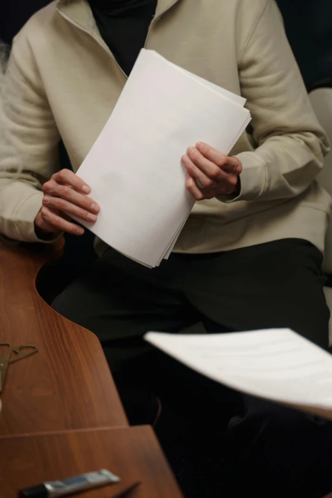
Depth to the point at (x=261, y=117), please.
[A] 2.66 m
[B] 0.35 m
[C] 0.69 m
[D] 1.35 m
[D]

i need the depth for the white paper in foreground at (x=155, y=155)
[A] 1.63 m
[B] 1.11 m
[B]

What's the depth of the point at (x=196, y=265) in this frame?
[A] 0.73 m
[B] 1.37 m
[B]

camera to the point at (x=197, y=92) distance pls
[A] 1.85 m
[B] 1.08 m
[B]

